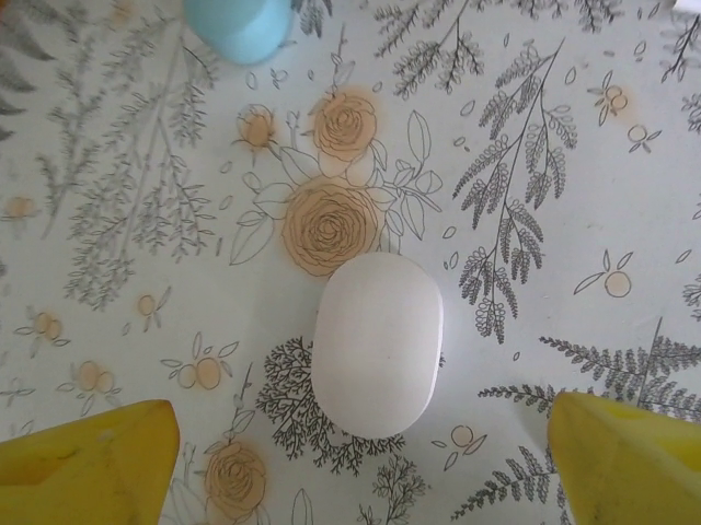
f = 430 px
* **viewer distance to the white charging case at (378, 346):** 13.3 cm.
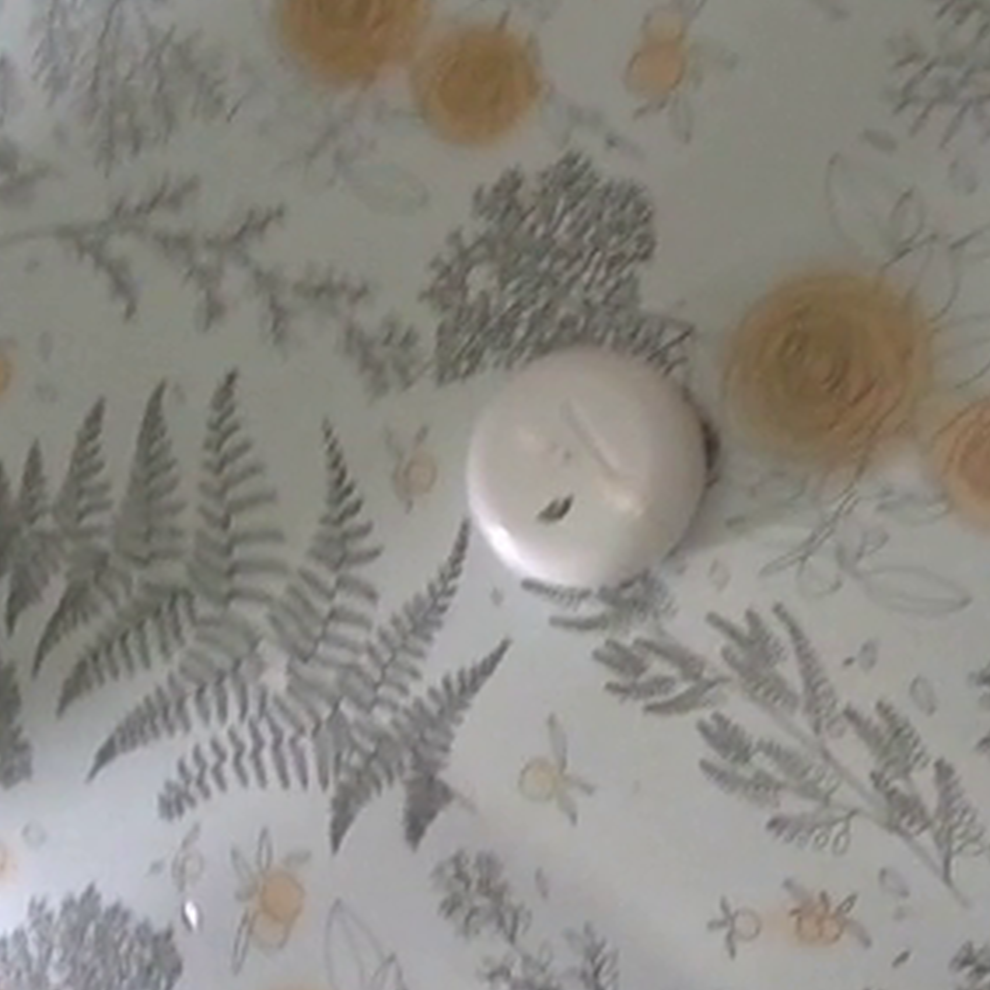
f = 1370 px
* **viewer distance to the round white case at (589, 467):** 27.2 cm.
